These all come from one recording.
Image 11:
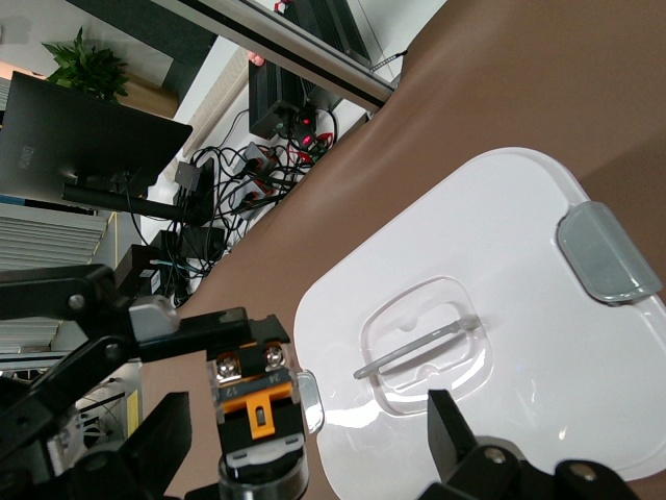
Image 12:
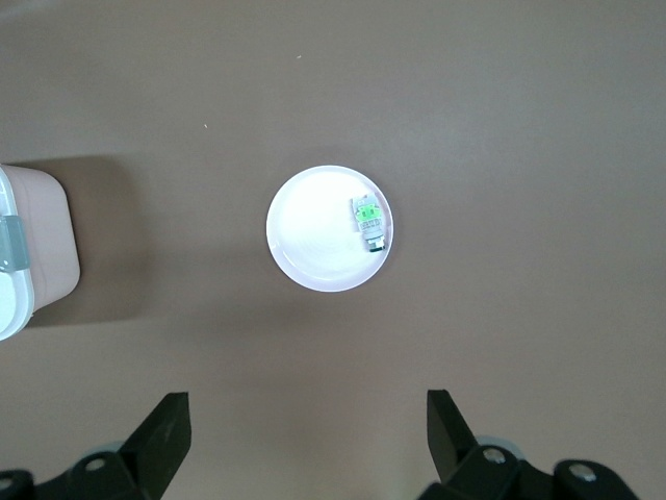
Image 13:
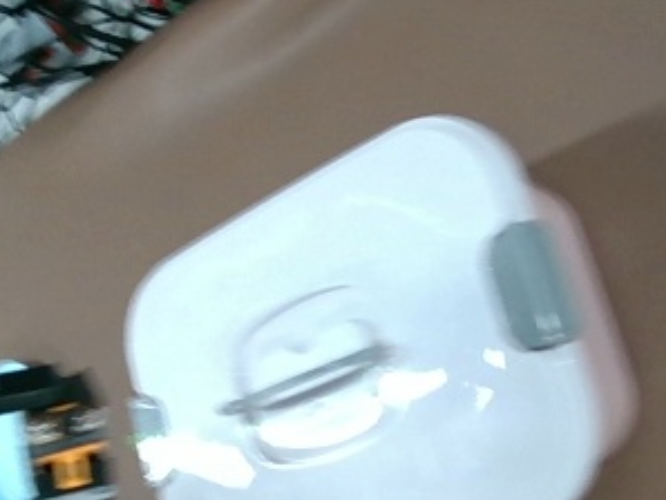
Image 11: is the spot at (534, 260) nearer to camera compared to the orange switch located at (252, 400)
no
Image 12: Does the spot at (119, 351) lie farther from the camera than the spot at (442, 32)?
yes
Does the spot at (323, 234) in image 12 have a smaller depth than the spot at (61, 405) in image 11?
no
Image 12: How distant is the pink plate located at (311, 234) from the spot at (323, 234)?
around 1.7 cm
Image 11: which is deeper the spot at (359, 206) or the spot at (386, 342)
the spot at (359, 206)
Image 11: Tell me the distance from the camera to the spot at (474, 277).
around 30.9 cm
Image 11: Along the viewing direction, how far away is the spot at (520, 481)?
around 9.6 cm
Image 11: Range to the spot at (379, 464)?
around 35.2 cm
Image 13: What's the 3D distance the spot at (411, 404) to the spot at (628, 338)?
around 17.1 cm
